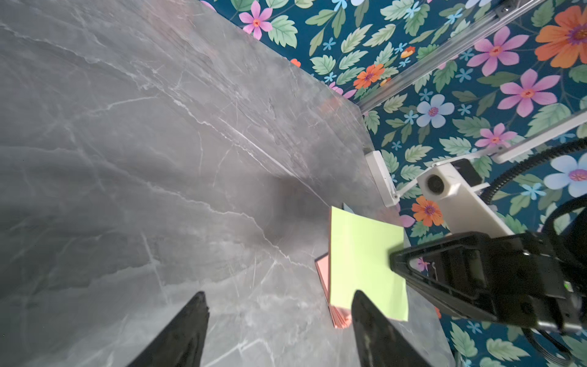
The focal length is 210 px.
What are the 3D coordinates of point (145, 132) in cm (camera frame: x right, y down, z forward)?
(-11.6, -4.1, 17.3)

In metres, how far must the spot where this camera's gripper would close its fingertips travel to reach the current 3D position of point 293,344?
0.146

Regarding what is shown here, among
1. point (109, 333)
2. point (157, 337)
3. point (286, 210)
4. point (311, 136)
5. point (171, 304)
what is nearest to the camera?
point (157, 337)

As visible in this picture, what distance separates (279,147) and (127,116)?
0.178 meters

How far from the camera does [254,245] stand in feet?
0.691

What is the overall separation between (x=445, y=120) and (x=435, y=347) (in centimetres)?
53.8

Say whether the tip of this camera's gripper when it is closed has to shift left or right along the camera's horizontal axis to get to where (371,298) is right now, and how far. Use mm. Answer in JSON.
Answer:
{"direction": "right", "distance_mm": 70}

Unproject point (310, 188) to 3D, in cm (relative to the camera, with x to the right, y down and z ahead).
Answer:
(4.1, 0.6, 31.8)

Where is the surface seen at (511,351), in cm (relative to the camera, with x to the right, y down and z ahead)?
(56.2, 38.3, 50.4)

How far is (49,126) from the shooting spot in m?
0.131

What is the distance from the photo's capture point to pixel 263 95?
12.43 inches

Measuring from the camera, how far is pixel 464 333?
56.2cm

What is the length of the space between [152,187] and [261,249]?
0.113 metres

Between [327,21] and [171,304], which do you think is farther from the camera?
[327,21]

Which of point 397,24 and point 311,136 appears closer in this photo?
point 311,136

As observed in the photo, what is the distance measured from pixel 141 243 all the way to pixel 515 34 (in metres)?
0.816

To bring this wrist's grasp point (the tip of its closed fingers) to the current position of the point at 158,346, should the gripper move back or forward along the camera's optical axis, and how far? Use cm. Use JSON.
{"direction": "back", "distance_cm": 3.5}

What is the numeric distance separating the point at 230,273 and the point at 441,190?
0.731ft

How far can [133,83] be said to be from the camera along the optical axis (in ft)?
0.586

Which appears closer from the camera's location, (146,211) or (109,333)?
(109,333)

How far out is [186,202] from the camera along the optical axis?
177 mm

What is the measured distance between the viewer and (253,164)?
248mm

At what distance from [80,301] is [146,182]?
0.256ft

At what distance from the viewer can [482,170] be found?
0.532 meters

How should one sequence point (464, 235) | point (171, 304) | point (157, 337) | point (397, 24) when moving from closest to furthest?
point (157, 337) → point (171, 304) → point (464, 235) → point (397, 24)

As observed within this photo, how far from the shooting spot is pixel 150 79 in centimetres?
19.2

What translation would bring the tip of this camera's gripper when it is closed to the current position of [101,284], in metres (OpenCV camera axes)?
(-0.110, 0.006, 0.029)
